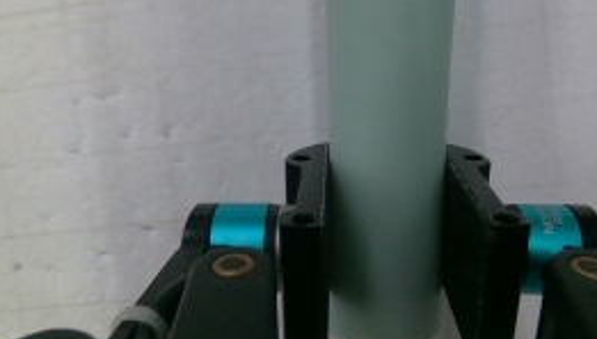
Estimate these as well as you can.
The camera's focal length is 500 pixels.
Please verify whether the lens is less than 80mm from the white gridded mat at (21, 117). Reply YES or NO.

NO

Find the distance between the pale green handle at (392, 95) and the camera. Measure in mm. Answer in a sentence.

The depth of the pale green handle at (392, 95) is 81mm.

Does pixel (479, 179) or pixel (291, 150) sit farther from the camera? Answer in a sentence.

In terms of distance to the camera, between pixel (479, 179) and pixel (291, 150) the larger belongs to pixel (291, 150).

